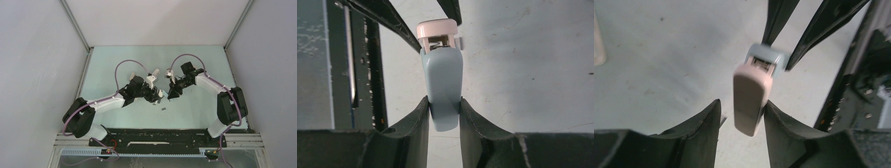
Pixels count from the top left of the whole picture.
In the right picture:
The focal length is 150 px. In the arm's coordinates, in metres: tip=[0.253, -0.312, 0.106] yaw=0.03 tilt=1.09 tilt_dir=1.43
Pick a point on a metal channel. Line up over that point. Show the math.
Metal channel: at (762, 65)
Going straight down, the gripper lands at: (741, 102)
Gap right in the image ≈ 0.002 m
Gap up in the image ≈ 0.025 m
Image right, in the arm's axes = (cos(yaw), sin(yaw)) = (cos(0.03), sin(0.03)) = (1.000, 0.030)
Image up, in the arm's axes = (-sin(yaw), cos(yaw)) = (-0.030, 1.000)
Move = gap right × image right + gap up × image up = 0.002 × (1.000, 0.030) + 0.025 × (-0.030, 1.000) = (0.001, 0.025) m
Target = tip + move = (0.253, -0.312) + (0.001, 0.025) = (0.254, -0.287) m
Distance to move = √(0.001² + 0.025²) = 0.025 m
Lined up already (within 0.02 m)? 0.025 ≥ 0.02, so no
